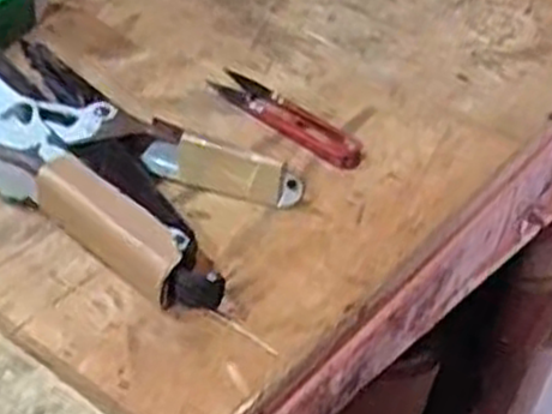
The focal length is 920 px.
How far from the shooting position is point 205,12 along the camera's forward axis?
1.840 feet

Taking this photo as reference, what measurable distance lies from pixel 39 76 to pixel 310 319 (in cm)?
20.7

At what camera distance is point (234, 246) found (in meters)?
0.403

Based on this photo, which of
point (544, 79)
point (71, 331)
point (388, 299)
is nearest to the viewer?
point (71, 331)

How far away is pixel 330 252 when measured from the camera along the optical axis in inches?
15.99

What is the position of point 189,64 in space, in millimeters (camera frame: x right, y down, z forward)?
(-49, -81, 517)

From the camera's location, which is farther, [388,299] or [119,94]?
[119,94]

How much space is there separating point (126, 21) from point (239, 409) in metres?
0.293

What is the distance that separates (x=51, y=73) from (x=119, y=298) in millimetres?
161

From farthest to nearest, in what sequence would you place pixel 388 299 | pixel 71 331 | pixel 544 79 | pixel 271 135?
pixel 544 79, pixel 271 135, pixel 388 299, pixel 71 331

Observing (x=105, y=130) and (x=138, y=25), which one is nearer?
(x=105, y=130)

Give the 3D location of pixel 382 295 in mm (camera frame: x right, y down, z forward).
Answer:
(47, 39, 403)

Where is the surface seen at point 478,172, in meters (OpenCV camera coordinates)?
(0.102, -0.018, 0.463)

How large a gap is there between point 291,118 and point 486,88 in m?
0.126

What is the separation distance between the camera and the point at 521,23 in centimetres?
58.8

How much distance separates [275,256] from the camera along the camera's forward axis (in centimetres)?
40.2

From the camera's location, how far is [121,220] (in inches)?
14.78

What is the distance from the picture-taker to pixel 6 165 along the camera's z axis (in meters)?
0.400

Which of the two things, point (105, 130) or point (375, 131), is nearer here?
point (105, 130)

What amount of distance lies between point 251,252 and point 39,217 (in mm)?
95

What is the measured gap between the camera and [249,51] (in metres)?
0.534

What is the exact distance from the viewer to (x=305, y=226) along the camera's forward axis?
1.377ft

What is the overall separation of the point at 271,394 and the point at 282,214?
101 millimetres
